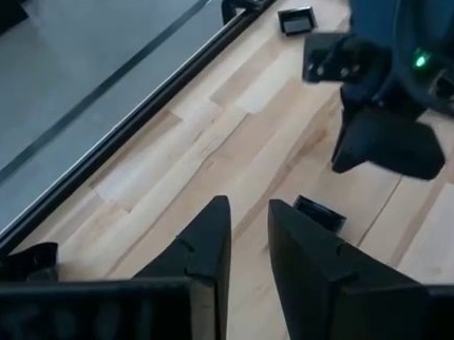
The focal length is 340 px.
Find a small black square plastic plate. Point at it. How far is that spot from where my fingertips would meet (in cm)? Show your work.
Where the fingertips would meet: pixel (252, 212), depth ≈ 11.0 cm
Small black square plastic plate: pixel (296, 19), depth ≈ 61.5 cm
Forward = object depth − fingertip depth = 61.5 − 11.0 = 50.5 cm
Right of the fingertips ≈ 12.7 cm
Down from the fingertips ≈ -26.0 cm
Distance = √(forward² + right² + down²) = √(50.5² + 12.7² + (-26.0)²) = 58.2 cm
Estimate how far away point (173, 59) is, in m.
1.947
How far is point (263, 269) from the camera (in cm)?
40.3
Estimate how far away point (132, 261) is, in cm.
43.7
